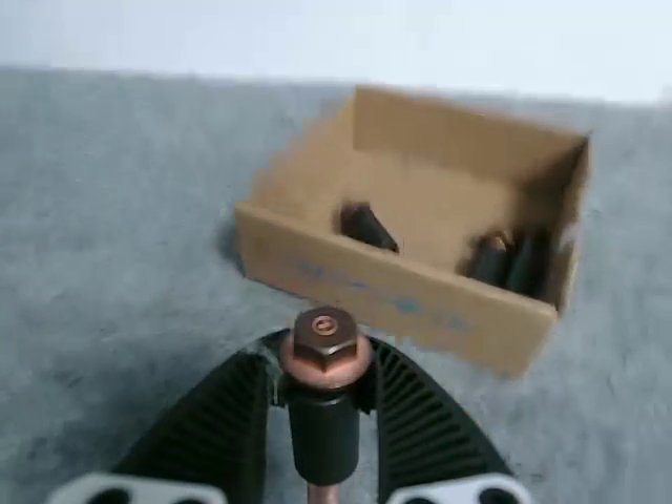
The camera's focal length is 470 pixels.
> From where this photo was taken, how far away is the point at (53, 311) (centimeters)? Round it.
Approximately 25 centimeters
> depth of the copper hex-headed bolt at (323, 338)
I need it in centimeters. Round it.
Approximately 11 centimeters
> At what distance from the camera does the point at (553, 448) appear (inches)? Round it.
Approximately 8 inches
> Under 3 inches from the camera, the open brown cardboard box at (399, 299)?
No
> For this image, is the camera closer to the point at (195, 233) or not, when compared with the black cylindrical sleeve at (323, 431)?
No
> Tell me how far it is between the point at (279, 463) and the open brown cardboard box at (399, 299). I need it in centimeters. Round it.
Approximately 9 centimeters
